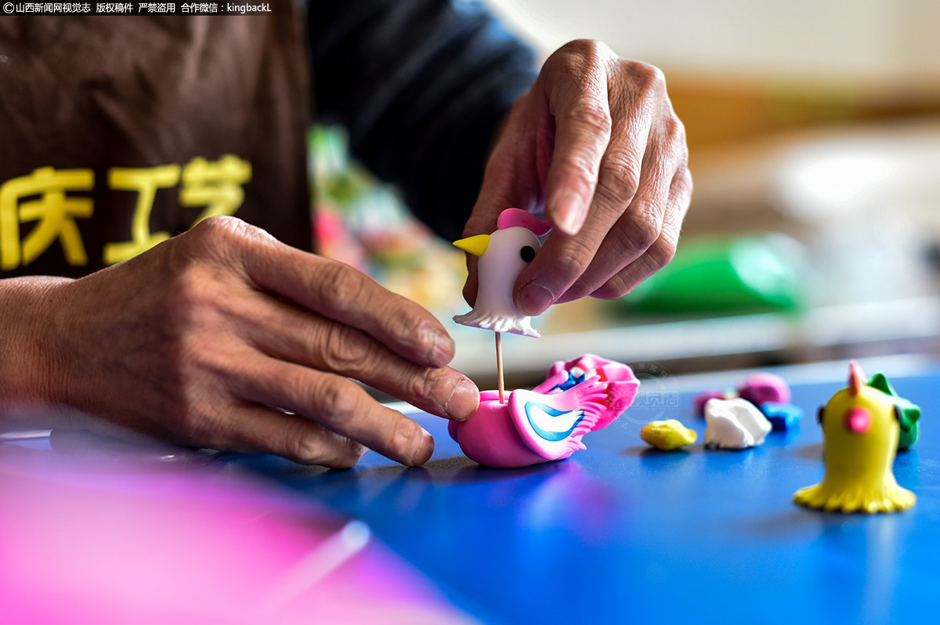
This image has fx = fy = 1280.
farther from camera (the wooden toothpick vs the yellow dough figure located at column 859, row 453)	the wooden toothpick
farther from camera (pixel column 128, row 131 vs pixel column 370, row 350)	pixel column 128, row 131
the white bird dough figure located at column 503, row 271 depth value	0.467m
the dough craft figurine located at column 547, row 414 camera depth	0.470m
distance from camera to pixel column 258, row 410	0.451m
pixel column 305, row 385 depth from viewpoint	0.439m
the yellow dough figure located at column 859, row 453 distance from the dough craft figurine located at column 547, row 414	0.114m
